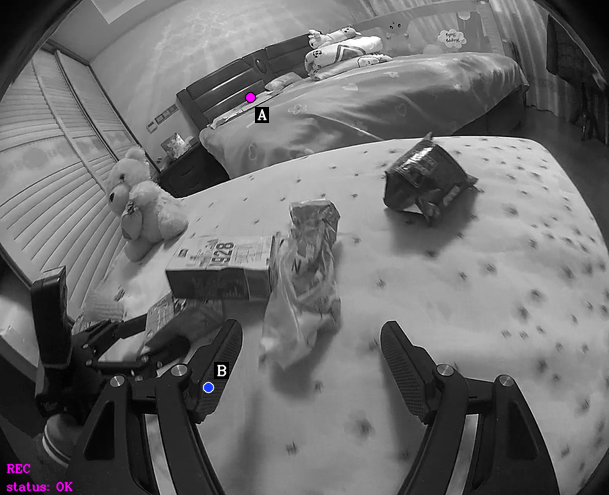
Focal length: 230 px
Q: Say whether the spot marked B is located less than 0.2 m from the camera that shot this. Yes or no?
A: yes
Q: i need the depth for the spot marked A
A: 1.814 m
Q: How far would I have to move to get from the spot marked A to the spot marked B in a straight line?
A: 2.455 m
